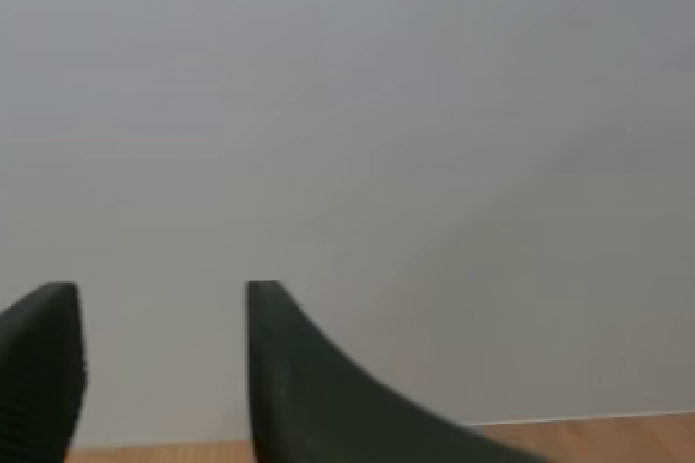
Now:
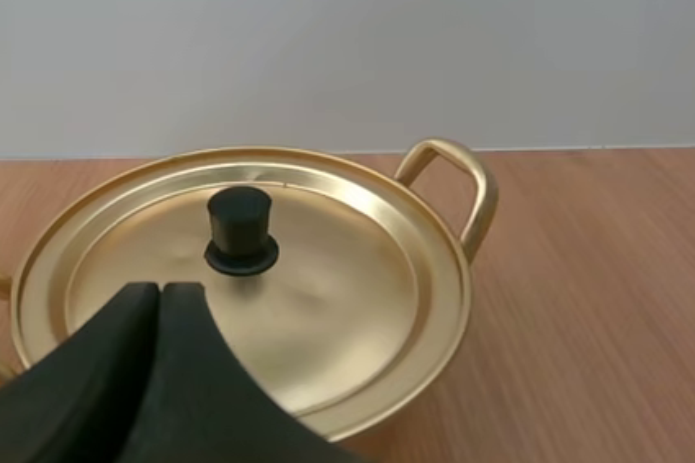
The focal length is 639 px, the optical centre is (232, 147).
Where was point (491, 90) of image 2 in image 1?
[495, 371]
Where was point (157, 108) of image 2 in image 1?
[208, 398]
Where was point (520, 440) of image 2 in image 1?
out of view
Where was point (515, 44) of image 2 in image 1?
[510, 334]
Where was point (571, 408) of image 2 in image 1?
out of view
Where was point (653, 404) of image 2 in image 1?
out of view
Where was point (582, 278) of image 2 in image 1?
out of view
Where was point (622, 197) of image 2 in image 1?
out of view
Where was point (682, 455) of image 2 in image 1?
out of view
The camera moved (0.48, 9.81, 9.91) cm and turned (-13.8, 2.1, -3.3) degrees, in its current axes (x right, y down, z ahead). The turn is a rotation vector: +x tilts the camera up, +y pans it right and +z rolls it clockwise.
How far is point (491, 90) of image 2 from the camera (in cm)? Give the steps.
Same point in image 1: (495, 371)
Lens distortion: small
Corrected for the turn = (495, 371) rotated by (13.8, -2.1, 3.3) degrees = (447, 220)
Shift in y = 220 − 90 = 130 px
Pixels from centre = 220 − 147 = 73 px
Depth = (focal length × move down − pixels from centre × move ahead) ÷ shift = (639 × 9.81 − 73 × 9.91) ÷ 130 = (6268.59 − 723.43) ÷ 130 = 5545.16 ÷ 130 = 42.7 cm
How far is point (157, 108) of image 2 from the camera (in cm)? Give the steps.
Same point in image 1: (208, 398)
Lens distortion: small
Corrected for the turn = (208, 398) rotated by (13.8, -2.1, 3.3) degrees = (177, 231)
Shift in y = 231 − 108 = 123 px
Pixels from centre = 231 − 147 = 84 px
Depth = (focal length × move down − pixels from centre × move ahead) ÷ shift = (639 × 9.81 − 84 × 9.91) ÷ 123 = (6268.59 − 832.44) ÷ 123 = 5436.15 ÷ 123 = 44.2 cm
